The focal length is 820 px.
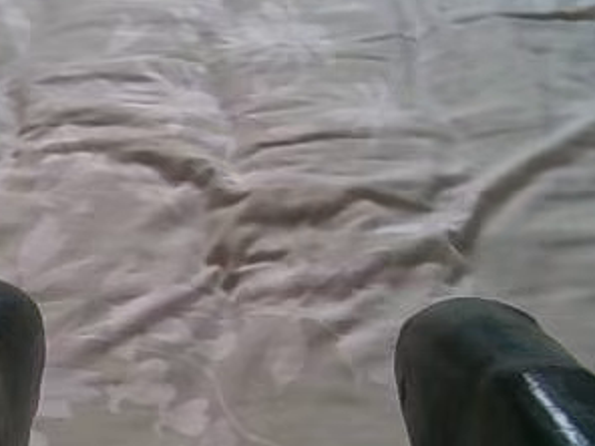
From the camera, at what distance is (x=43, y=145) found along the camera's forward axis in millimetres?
516

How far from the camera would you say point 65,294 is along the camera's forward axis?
16.69 inches

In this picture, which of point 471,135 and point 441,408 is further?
point 471,135

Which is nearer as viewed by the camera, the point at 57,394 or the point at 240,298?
the point at 57,394

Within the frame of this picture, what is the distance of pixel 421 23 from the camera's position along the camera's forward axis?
639 mm

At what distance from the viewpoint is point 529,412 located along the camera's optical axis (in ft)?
0.242

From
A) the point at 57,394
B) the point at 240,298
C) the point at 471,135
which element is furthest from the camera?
the point at 471,135

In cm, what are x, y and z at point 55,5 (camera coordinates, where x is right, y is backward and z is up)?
(-19.6, -64.6, 17.7)

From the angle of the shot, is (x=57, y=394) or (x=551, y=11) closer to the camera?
(x=57, y=394)

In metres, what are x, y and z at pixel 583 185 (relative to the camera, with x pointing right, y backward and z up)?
(0.164, -0.509, 0.021)

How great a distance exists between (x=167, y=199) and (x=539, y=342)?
41.1 centimetres

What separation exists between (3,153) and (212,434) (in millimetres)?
251

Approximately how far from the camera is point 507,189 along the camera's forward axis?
0.504 metres

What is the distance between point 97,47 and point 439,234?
29.7 cm

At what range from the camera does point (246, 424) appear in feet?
1.227

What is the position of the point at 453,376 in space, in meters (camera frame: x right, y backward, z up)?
(0.016, -0.090, -0.017)

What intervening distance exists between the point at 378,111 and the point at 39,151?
22.4 centimetres

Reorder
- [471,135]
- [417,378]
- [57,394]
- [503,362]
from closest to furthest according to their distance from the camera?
[503,362] < [417,378] < [57,394] < [471,135]

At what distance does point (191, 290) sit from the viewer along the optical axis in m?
0.432

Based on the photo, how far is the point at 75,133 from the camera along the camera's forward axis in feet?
1.725

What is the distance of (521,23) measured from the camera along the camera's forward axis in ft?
2.099

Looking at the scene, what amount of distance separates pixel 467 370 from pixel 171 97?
0.496m

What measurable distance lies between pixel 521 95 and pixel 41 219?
0.326 meters
